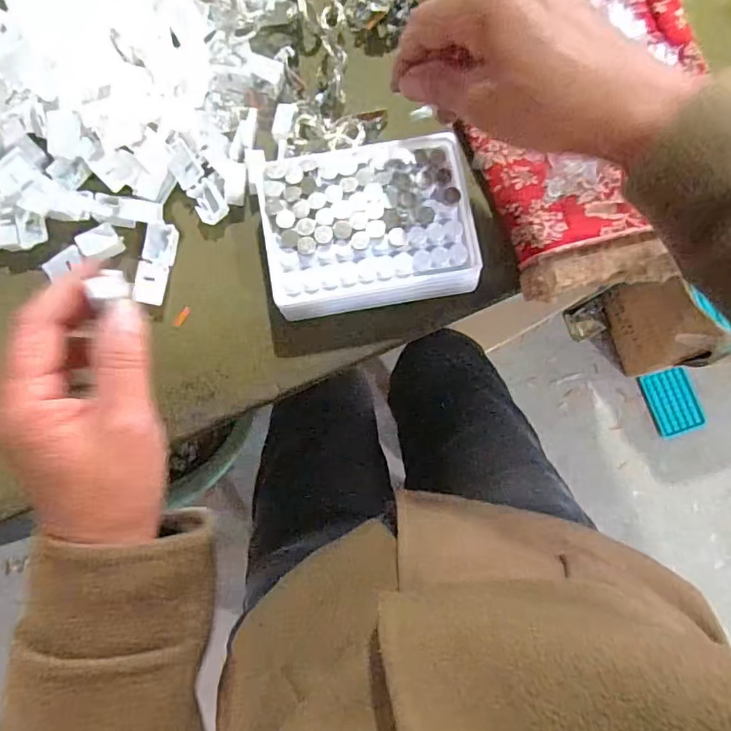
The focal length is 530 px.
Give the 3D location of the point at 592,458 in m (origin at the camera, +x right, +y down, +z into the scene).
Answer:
(0.447, 0.184, 1.037)

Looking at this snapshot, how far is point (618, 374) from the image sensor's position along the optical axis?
1.050 metres

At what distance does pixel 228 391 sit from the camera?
35.0 cm

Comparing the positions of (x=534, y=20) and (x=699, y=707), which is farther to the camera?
(x=534, y=20)

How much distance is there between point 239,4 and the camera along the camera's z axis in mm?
359

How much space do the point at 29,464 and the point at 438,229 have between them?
251 millimetres

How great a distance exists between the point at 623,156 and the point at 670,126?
0.065ft

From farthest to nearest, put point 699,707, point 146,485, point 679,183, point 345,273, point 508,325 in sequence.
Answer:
point 508,325 → point 345,273 → point 146,485 → point 679,183 → point 699,707

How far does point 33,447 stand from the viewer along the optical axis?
0.220m

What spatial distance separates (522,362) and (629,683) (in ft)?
2.927

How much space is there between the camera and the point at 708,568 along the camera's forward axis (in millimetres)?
999

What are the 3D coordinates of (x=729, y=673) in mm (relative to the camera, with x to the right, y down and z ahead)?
(112, 94, 161)

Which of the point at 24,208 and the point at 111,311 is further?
the point at 24,208

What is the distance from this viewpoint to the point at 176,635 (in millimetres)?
253

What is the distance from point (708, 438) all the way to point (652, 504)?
0.171 metres

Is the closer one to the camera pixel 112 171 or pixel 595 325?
pixel 112 171

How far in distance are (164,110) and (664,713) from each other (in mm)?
397

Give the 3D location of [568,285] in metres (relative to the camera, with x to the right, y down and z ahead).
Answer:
(0.131, -0.051, 0.341)

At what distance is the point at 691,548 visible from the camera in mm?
1008

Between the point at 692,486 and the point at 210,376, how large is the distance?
102.5cm

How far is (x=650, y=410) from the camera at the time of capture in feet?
3.403

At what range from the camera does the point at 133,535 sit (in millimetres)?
236

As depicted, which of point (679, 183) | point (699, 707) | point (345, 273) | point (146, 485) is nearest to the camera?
point (699, 707)
